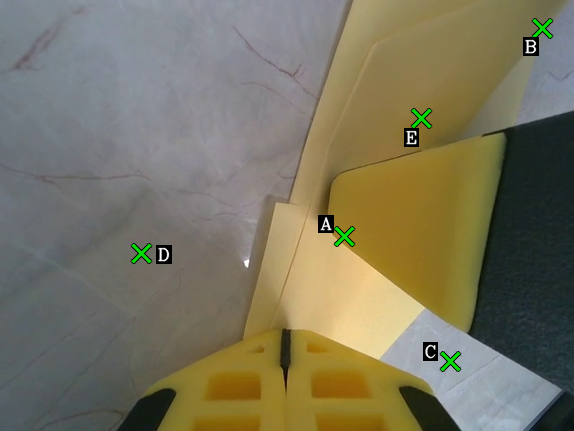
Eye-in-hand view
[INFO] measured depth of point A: 3.2 inches
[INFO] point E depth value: 4.1 inches
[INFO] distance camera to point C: 6.2 inches
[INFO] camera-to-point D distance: 2.6 inches
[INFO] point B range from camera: 5.3 inches
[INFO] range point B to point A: 4.9 inches
